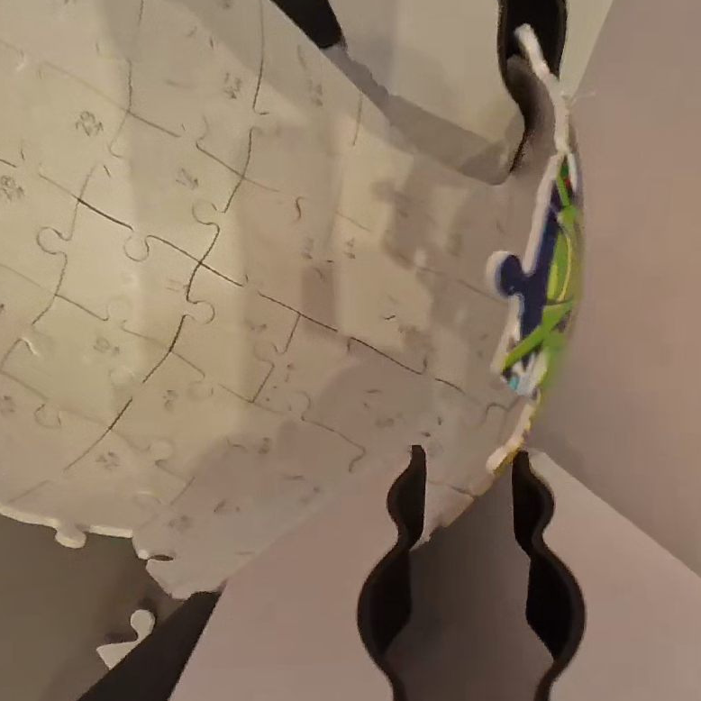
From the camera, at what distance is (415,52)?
118 millimetres

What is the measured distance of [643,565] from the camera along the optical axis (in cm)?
9.1

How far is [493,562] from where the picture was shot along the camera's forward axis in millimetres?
168

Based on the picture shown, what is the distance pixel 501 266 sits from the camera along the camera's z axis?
97 millimetres

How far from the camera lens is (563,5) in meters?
0.125

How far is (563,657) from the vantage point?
3.66 inches

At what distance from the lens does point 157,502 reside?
0.177 metres

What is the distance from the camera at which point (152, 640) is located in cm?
8.6
